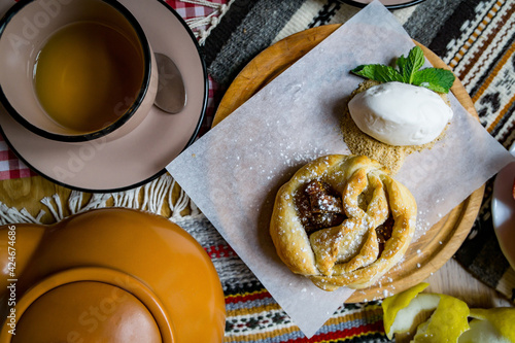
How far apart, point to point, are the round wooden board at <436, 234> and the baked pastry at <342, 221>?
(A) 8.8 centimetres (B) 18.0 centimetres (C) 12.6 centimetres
(A)

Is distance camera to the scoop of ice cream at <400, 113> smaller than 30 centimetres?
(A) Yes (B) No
(B)

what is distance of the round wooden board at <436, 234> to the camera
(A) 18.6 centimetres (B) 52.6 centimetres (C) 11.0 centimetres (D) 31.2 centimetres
(B)

